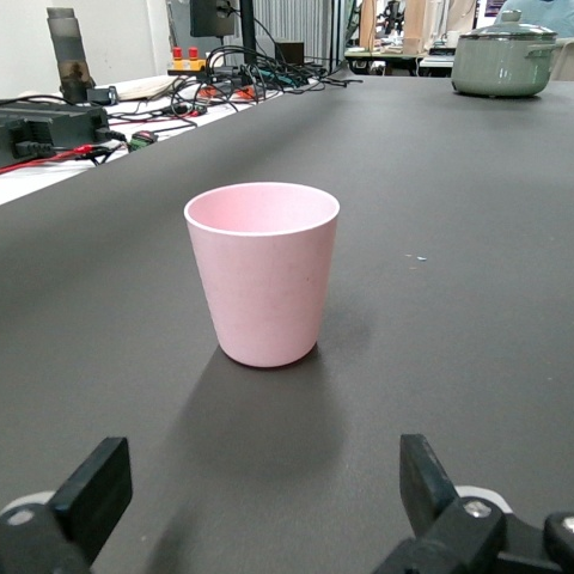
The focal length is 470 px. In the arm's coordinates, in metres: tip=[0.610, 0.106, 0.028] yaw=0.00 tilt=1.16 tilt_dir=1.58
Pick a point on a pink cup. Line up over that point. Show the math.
Pink cup: at (262, 238)
Spot straight below the gripper: (271, 509)
Gap right in the image ≈ -0.003 m
Gap up in the image ≈ 0.071 m
Image right, in the arm's axes = (cos(yaw), sin(yaw)) = (cos(0.00), sin(0.00)) = (1.000, 0.000)
Image up, in the arm's axes = (-sin(yaw), cos(yaw)) = (0.000, 1.000)
Move = gap right × image right + gap up × image up = -0.003 × (1.000, 0.000) + 0.071 × (0.000, 1.000) = (-0.003, 0.071) m
Goal = tip + move = (0.610, 0.106) + (-0.003, 0.071) = (0.607, 0.177) m
Distance to move = √((-0.003)² + 0.071²) = 0.071 m
Lined up to begin with (within 0.02 m)? 0.071 ≥ 0.02, so no
